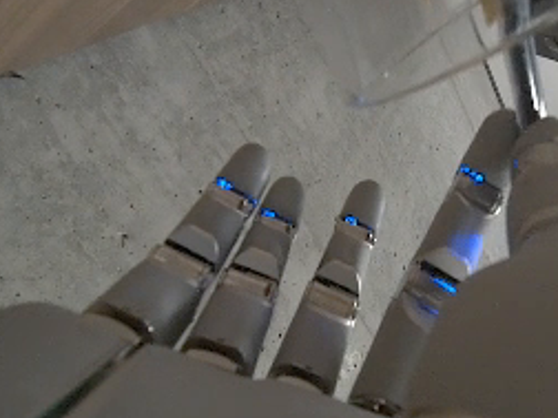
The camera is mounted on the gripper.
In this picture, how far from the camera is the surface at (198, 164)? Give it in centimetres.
Approximately 56cm.
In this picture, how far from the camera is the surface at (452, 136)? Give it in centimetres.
Approximately 143cm.
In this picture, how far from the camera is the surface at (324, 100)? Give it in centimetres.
Approximately 85cm.
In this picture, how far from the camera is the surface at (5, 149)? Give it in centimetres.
Approximately 42cm.
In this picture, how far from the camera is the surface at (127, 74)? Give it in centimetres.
Approximately 54cm.
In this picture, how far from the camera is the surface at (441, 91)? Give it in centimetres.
Approximately 149cm.
